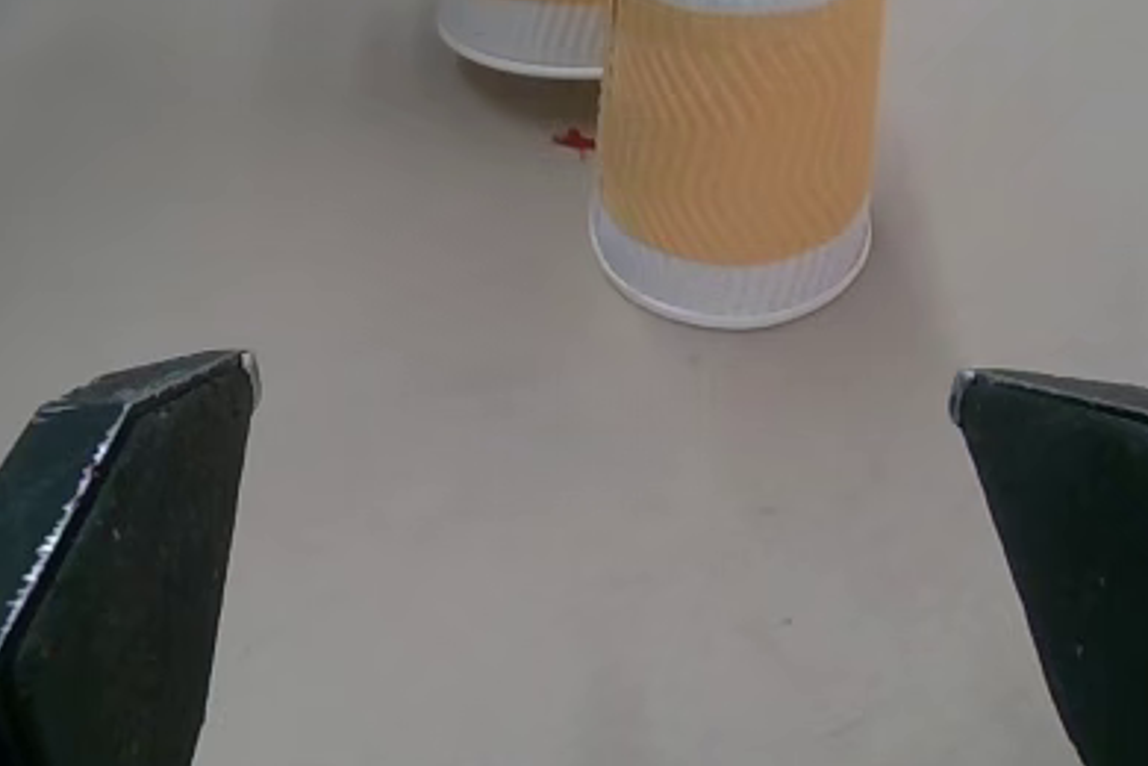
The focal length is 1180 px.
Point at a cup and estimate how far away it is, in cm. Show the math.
Location: (731, 204)
Edges: (603, 78), (877, 95)
Apparent span = sqrt((877 - 603)**2 + (95 - 78)**2) = 275 px
Actual span ~ 5.6 cm
Distance = focal length * actual span / apparent span = 1180 * 5.6 / 275 = 24.0 cm
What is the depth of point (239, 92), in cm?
33.8
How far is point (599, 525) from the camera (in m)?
0.24
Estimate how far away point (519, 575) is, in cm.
23.5
